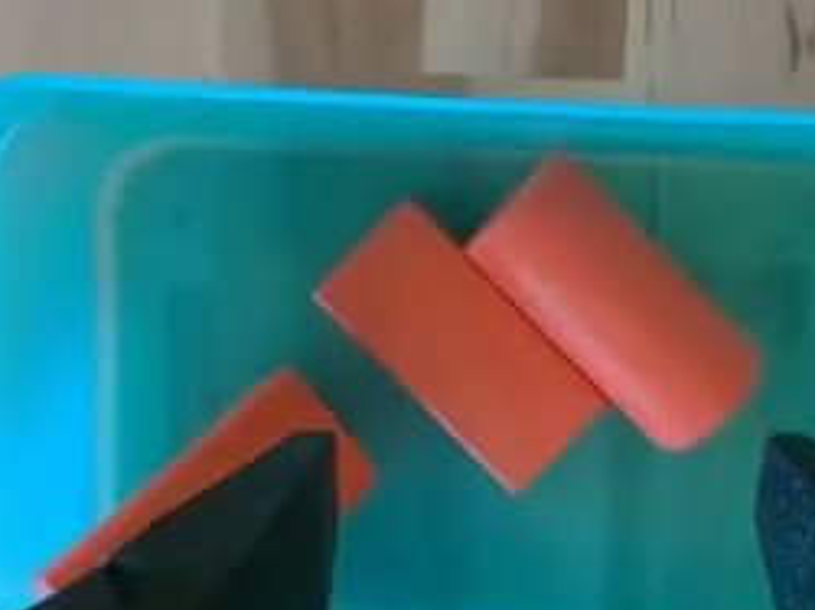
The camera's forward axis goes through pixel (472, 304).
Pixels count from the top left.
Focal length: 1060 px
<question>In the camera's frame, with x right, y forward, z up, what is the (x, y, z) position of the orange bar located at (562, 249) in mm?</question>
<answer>(18, 210, 11)</answer>
